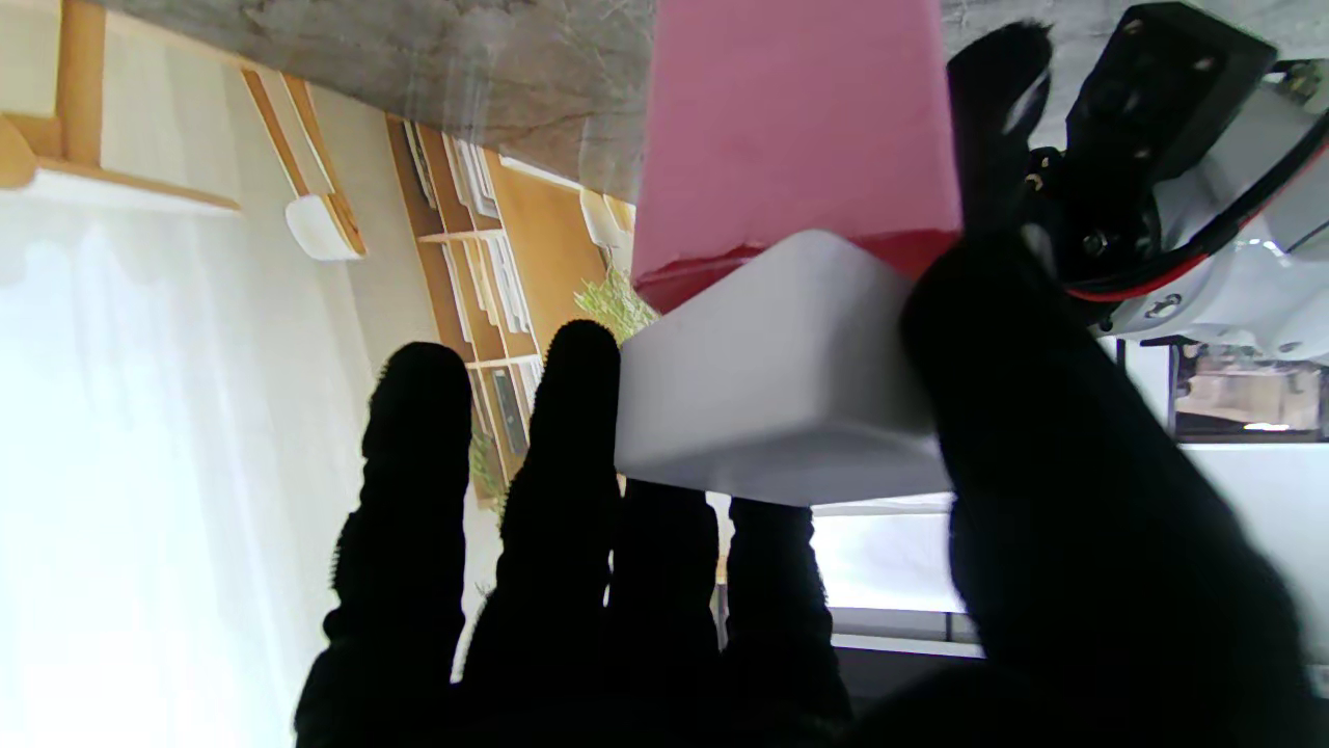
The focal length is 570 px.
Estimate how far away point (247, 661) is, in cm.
29.8
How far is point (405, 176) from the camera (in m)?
0.47
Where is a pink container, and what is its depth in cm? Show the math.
Position in the image: (801, 105)
Edge pixels: (647, 156), (952, 156)
Span in pixels = 952 − 647 = 305 px
True span ≈ 5.8 cm
Distance = focal length × true span / span in pixels = 570 × 5.8 / 305 = 10.8 cm
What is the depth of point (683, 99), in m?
0.12
